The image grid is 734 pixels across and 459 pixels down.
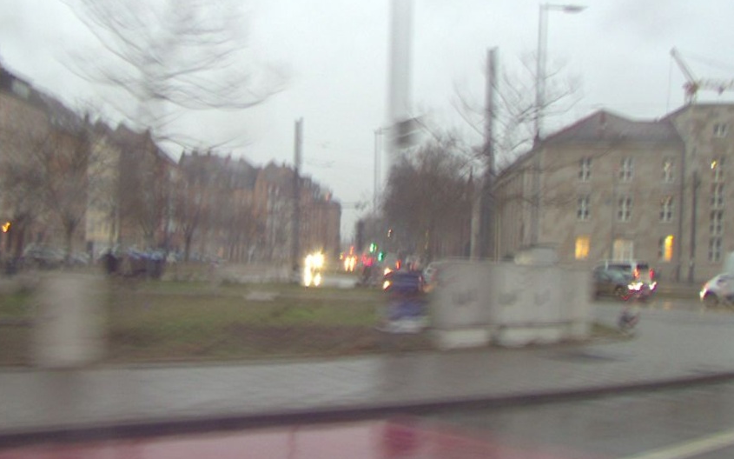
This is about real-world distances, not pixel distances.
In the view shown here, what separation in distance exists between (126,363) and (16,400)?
8.17 feet

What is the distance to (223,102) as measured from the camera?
41.7 ft

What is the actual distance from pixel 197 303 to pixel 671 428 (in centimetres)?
1645

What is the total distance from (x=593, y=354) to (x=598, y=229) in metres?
71.5

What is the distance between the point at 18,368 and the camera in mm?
9672

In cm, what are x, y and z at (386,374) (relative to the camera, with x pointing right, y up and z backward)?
(23, -175, -1093)

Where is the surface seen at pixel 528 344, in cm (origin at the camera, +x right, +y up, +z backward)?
(271, -191, -1531)

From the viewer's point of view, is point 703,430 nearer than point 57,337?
Yes

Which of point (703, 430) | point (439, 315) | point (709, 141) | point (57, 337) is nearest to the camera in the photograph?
point (703, 430)

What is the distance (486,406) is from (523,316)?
5934 millimetres

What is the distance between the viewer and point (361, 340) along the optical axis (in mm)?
14365

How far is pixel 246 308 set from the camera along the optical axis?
2178 cm

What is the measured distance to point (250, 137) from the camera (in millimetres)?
13362

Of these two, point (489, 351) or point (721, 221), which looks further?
point (721, 221)

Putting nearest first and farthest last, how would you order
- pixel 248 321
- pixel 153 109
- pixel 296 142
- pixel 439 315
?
pixel 153 109 < pixel 439 315 < pixel 248 321 < pixel 296 142

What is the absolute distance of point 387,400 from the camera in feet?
30.6

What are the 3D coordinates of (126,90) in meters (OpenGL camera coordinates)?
(-3.86, 2.15, -13.54)

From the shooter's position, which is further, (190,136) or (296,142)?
(296,142)

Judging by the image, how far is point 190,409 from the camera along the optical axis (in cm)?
810

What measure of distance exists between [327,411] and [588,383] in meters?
3.98

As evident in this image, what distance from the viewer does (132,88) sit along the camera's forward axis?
13.4m

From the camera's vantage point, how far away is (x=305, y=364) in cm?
1110

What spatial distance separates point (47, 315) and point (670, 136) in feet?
263
